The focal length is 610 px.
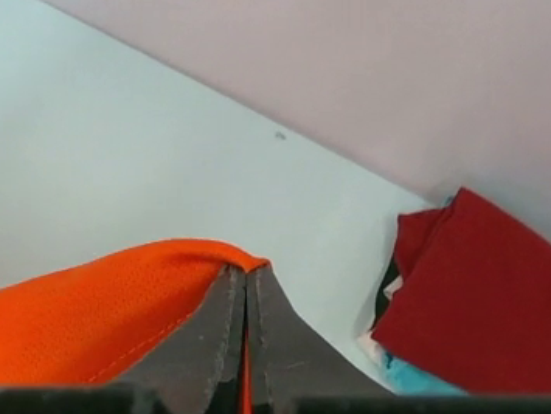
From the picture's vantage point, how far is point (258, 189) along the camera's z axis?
72.4 centimetres

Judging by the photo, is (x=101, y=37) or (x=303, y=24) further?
(x=101, y=37)

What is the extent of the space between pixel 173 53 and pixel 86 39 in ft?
0.478

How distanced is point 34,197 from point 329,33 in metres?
0.368

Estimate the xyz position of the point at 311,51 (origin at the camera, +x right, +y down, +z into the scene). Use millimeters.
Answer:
(38, -166, 664)

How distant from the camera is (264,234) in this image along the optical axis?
691 mm

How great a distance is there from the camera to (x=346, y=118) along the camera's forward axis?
718 millimetres

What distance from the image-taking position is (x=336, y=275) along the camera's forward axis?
67.6 cm

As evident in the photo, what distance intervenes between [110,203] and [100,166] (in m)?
0.055

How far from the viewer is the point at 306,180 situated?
74.3 centimetres

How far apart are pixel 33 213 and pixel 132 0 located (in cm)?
27.5

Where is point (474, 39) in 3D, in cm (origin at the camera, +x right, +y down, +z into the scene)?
(18.3, -15.4, 57.4)

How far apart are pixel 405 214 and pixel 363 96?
0.138 metres

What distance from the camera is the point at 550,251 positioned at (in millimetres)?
662

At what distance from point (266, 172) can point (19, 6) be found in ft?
1.405

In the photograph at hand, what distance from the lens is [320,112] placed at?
0.726m

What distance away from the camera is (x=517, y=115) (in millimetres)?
614

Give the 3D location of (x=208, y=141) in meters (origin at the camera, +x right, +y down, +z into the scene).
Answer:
(-0.083, -0.080, 0.753)

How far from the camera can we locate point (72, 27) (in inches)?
32.62
